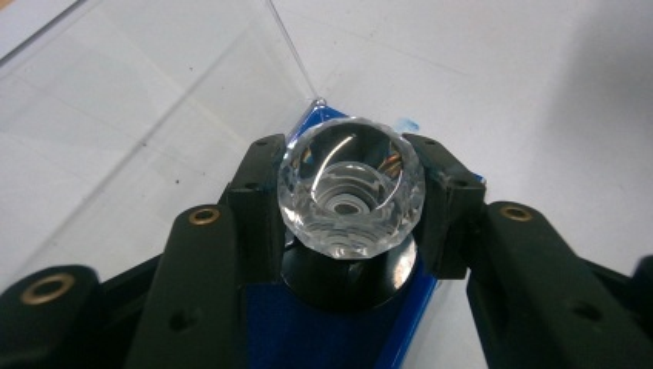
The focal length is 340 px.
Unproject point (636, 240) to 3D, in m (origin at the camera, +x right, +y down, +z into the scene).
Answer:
(0.136, 0.025, 0.146)

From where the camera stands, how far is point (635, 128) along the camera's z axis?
0.170 m

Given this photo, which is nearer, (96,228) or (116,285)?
(116,285)

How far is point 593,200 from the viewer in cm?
15.4

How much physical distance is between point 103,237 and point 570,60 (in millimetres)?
263

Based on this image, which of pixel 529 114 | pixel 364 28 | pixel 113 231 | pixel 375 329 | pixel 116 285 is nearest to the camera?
pixel 116 285

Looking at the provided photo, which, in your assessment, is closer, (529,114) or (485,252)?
(485,252)

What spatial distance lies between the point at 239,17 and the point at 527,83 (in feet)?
0.578

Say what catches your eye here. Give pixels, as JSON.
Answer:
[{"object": "faceted clear knob", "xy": [350, 191]}]

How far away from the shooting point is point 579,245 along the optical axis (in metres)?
0.146

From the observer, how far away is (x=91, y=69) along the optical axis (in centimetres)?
19.6

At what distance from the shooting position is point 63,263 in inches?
5.81

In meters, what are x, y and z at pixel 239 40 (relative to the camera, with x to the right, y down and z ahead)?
(-0.053, -0.088, 0.203)

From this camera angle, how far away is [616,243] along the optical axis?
5.74 inches

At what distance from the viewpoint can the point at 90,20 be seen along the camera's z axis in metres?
0.213

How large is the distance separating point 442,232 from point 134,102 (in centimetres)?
18.0

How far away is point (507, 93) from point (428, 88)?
4.3cm

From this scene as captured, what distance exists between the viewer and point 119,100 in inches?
7.30
